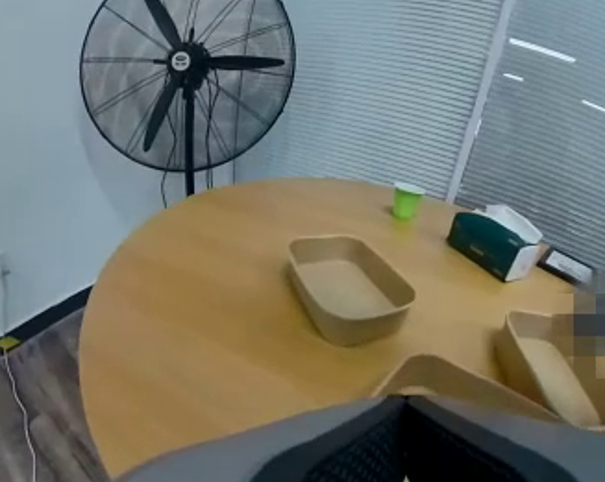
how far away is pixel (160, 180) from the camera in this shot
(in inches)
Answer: 50.1 inches.
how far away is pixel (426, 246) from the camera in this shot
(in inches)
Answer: 19.3 inches.
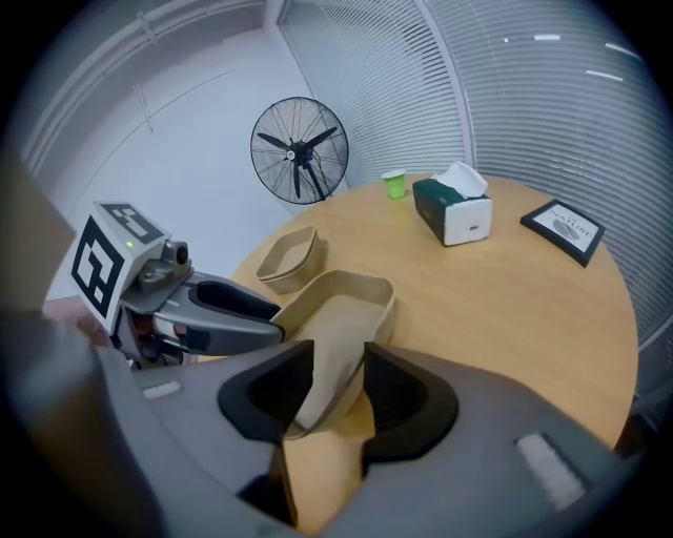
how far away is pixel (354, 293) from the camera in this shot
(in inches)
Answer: 7.9 inches.
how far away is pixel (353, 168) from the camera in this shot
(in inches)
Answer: 46.5 inches.
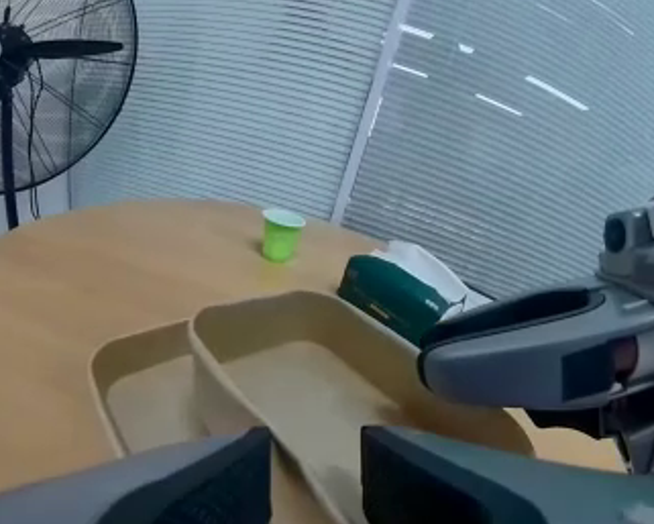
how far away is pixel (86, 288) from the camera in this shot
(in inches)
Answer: 12.0 inches.
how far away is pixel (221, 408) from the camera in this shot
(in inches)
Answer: 4.7 inches.
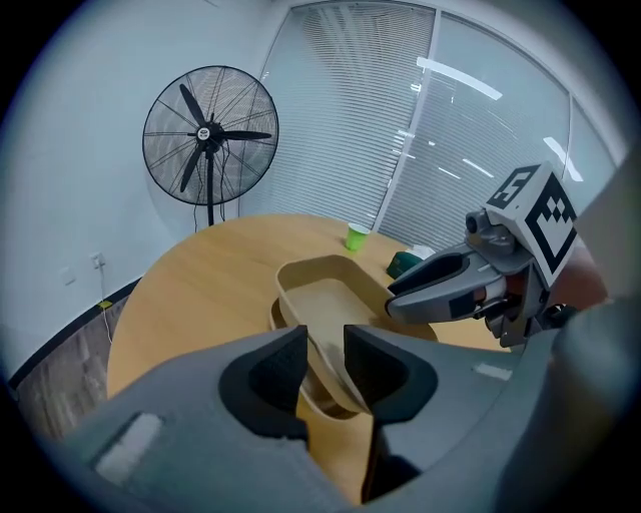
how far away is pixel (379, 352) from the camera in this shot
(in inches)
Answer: 2.4 inches.
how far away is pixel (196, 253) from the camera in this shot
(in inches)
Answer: 10.6 inches.
